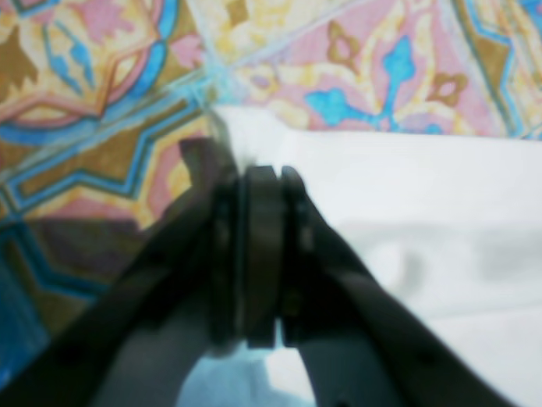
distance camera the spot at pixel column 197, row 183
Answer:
13.9 cm
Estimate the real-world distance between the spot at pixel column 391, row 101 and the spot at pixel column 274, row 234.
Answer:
8.9 cm
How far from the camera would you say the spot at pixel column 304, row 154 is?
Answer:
14.2 cm
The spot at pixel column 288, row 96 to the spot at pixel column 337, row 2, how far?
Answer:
3.9 cm
